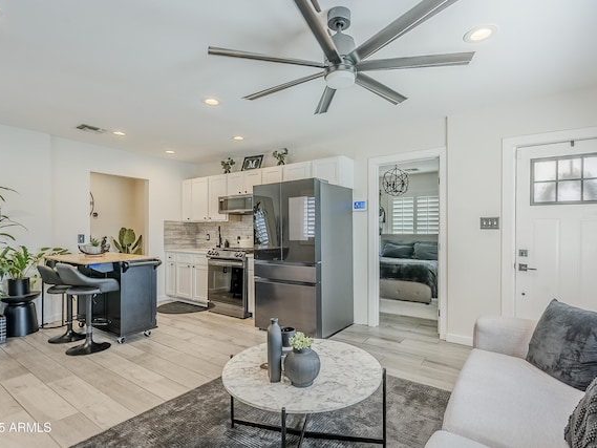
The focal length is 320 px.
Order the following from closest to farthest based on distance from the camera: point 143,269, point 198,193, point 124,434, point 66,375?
1. point 124,434
2. point 66,375
3. point 143,269
4. point 198,193

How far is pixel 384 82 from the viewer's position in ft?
8.85

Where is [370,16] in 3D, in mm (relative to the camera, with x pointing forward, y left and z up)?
(1880, -436, 1240)

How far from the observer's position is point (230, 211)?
529cm

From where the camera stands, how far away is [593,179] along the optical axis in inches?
109

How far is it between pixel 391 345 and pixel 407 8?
3067 millimetres

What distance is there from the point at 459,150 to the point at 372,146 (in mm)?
1053

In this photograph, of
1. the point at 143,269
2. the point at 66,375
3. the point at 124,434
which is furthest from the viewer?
the point at 143,269

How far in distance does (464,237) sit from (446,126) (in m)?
1.27

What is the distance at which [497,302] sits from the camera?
3221 mm

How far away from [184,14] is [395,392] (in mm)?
2954

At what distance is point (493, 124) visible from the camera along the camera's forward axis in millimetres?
3231

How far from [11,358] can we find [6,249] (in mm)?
1249

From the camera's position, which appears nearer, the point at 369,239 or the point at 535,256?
the point at 535,256

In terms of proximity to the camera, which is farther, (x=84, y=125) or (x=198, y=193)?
(x=198, y=193)

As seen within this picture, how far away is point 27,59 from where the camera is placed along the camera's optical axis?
2455 mm

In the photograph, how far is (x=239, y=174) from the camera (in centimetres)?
519

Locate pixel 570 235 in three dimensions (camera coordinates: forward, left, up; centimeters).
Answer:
(286, -255, -11)

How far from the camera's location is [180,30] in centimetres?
207

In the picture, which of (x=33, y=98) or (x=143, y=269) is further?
(x=143, y=269)

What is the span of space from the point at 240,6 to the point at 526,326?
8.84ft

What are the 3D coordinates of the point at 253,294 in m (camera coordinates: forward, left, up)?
(4.54, 0.63, -1.00)

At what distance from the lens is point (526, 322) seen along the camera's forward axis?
2.11m
